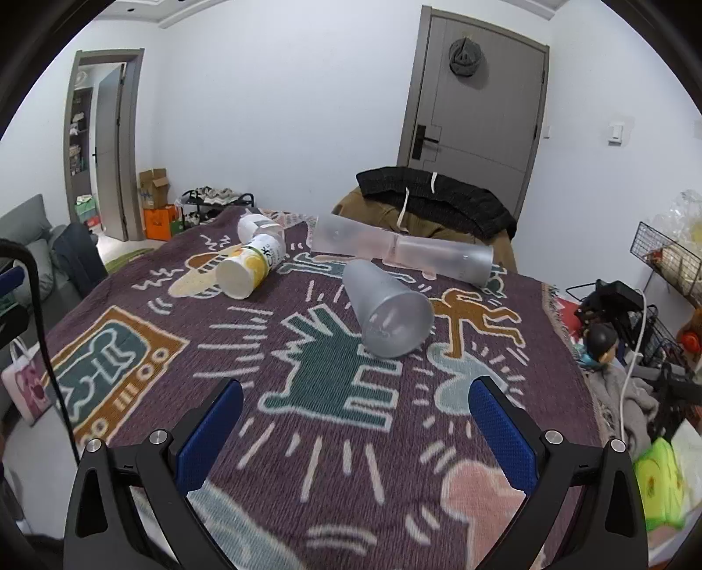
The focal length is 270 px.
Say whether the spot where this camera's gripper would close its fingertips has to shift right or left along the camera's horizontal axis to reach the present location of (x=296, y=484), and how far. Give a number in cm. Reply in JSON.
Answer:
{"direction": "left", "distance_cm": 4.8}

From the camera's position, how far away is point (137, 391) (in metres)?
0.208

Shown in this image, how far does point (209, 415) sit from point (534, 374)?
1.267 ft

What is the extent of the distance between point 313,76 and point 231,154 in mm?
876

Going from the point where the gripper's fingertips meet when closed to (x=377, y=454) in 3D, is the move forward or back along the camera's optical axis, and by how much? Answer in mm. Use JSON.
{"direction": "forward", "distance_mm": 80}

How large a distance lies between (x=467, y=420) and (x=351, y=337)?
17.1 centimetres

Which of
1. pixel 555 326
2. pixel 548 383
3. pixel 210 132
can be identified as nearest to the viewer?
pixel 548 383

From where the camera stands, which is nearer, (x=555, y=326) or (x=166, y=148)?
(x=555, y=326)

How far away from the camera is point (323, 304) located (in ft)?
1.259

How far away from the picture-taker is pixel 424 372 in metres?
0.300

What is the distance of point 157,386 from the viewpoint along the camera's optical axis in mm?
220

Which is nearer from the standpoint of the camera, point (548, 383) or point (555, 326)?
point (548, 383)

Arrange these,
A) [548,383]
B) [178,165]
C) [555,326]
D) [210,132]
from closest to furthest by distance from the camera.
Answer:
1. [548,383]
2. [555,326]
3. [210,132]
4. [178,165]

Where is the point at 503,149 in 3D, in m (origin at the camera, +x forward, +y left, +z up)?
(1.357, -0.959, 0.983)

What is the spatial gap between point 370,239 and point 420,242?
0.098 m

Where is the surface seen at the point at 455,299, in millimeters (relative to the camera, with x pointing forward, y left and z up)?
(446, -174, 4)

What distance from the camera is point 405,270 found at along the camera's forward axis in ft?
1.685

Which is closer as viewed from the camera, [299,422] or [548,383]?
[299,422]

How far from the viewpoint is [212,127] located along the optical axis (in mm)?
1624

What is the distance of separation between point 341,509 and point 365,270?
0.289 meters

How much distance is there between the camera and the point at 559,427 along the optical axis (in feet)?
0.750

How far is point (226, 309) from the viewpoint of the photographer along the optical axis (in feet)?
1.133

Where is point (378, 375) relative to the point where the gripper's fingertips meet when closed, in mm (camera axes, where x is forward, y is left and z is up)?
(160, -25, -46)

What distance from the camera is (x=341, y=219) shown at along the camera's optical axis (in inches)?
19.70

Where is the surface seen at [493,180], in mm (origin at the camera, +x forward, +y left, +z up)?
(1490, -914, 797)

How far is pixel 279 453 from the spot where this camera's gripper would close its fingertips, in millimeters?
133

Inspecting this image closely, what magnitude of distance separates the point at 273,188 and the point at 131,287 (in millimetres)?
1737
